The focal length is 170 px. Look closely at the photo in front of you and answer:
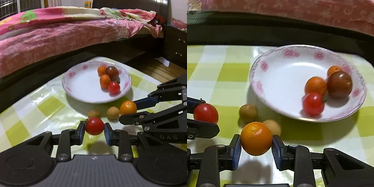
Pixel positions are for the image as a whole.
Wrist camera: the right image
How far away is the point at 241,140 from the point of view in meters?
0.130

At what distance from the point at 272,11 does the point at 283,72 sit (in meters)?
0.144

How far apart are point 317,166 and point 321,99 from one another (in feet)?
0.430

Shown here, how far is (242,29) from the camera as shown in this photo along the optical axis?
34.8 cm

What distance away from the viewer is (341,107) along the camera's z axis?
23.5 centimetres

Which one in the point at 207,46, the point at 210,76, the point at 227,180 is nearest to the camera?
the point at 227,180

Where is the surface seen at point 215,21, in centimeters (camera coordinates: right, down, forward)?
(-15.5, -17.7, 36.0)

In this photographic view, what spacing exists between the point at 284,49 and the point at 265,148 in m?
0.221

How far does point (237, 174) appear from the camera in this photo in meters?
0.166

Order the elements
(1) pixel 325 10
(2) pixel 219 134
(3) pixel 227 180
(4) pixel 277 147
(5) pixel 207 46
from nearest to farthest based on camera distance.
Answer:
(4) pixel 277 147 < (3) pixel 227 180 < (2) pixel 219 134 < (1) pixel 325 10 < (5) pixel 207 46

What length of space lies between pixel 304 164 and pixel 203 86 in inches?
9.58

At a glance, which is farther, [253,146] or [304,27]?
[304,27]

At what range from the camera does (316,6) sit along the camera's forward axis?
31.4 cm

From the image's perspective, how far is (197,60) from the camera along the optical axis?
319mm

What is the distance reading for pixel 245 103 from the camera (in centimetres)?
24.8

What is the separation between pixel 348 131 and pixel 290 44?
22.9 cm

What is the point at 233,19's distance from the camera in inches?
13.89

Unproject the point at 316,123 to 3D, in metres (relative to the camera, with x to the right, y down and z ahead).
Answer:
(0.051, 0.042, 0.226)

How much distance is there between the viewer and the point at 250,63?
0.321m

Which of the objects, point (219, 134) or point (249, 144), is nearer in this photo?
point (249, 144)

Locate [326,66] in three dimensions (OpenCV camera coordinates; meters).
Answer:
(0.088, -0.050, 0.305)

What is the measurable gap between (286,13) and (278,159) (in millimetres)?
311

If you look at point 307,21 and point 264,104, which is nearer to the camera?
point 264,104
